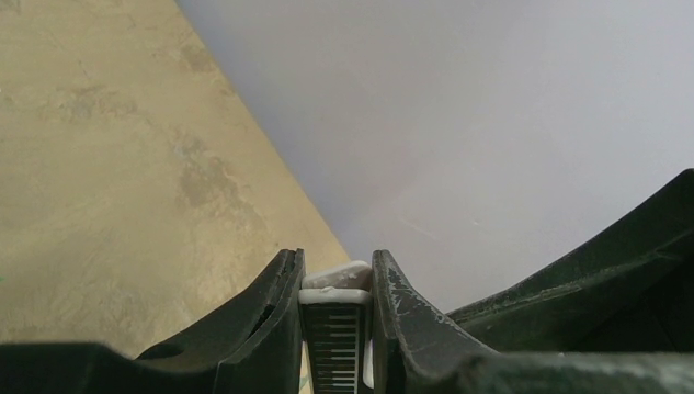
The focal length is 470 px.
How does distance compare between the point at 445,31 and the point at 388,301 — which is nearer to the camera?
the point at 388,301

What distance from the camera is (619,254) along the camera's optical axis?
0.564 feet

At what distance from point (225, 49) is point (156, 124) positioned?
0.644 feet

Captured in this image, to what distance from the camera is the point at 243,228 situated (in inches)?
21.92

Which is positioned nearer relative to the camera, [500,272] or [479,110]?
[479,110]

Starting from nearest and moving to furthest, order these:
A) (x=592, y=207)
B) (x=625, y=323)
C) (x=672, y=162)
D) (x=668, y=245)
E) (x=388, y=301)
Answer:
1. (x=388, y=301)
2. (x=668, y=245)
3. (x=625, y=323)
4. (x=672, y=162)
5. (x=592, y=207)

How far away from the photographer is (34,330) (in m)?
0.354

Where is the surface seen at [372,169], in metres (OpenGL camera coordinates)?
(0.036, 0.039, -0.664)

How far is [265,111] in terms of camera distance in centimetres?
68.1

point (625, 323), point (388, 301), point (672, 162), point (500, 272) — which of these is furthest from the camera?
point (500, 272)

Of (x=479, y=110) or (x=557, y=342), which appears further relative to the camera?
(x=479, y=110)

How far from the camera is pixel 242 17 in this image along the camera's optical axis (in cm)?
65.4

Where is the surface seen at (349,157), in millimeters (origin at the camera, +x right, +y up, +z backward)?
(4, 56, -669)

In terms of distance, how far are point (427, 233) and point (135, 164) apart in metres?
0.387

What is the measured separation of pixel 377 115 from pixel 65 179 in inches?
14.64

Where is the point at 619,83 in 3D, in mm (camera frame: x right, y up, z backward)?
(309, 128, -514)

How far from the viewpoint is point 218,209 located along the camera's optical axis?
541mm

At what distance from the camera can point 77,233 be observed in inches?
16.05

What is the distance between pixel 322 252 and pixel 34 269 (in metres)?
0.346

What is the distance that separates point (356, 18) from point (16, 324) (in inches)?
18.80

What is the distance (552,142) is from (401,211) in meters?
0.221

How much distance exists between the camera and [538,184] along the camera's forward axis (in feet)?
1.926

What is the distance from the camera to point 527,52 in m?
0.538
